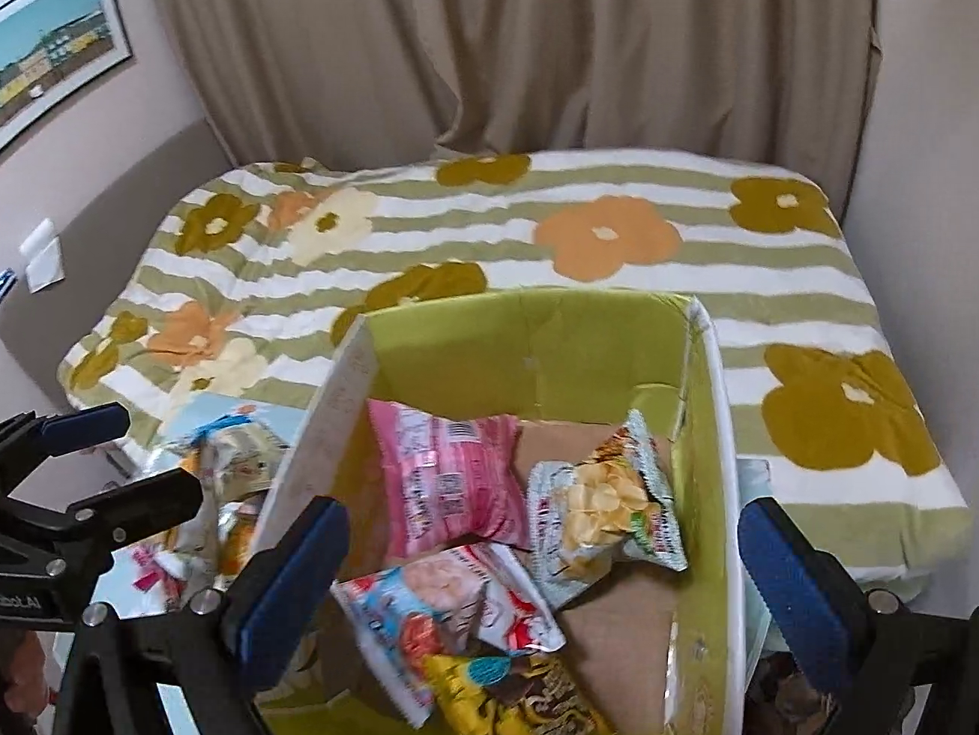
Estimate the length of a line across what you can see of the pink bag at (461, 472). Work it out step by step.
Actual size ~ 8.9 cm
Endpoints: (384, 481), (509, 467)
Size in pixels = sqrt((509 - 384)**2 + (481 - 467)**2) = 126 px
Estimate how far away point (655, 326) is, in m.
0.315
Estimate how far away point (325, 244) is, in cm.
102.4
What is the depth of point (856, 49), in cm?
76.7
